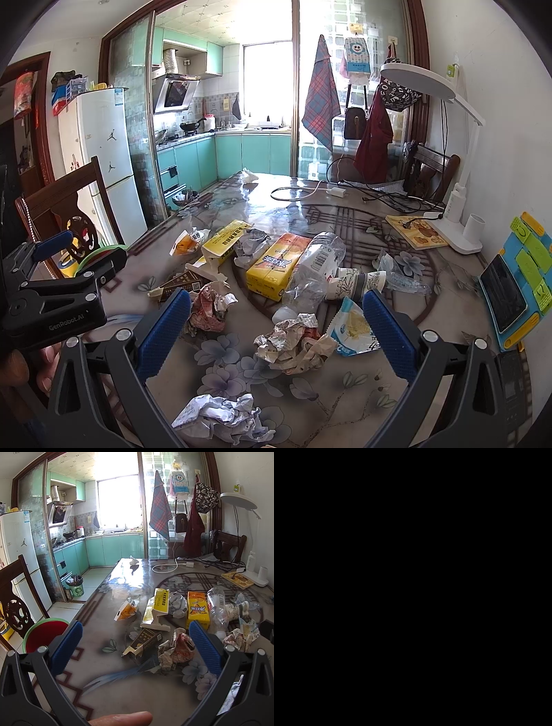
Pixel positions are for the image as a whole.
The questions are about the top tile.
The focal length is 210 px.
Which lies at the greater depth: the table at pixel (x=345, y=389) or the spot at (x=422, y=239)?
the spot at (x=422, y=239)

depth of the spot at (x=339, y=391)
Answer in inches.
7.3 inches

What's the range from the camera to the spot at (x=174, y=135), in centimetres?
225.7 centimetres

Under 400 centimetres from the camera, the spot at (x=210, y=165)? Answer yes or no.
yes

